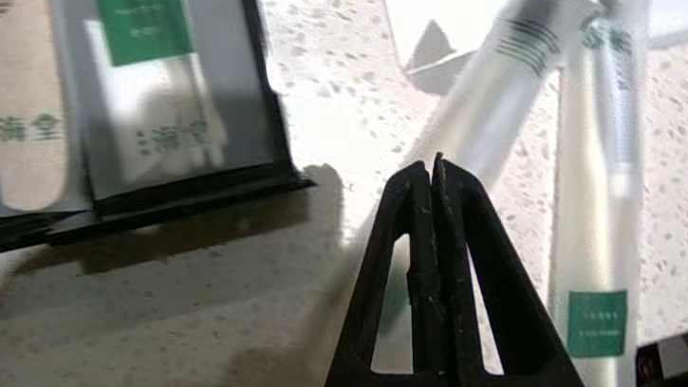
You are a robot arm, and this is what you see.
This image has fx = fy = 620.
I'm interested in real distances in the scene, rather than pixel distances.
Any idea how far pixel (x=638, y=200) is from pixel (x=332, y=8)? 15.5 cm.
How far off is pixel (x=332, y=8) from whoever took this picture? 25.2 cm.
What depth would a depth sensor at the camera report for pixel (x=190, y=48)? 22.5 cm.
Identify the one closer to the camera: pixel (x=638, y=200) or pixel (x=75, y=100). Pixel (x=75, y=100).
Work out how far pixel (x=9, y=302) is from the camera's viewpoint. 23.6 cm.
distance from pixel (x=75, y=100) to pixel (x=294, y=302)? 10.9 cm.
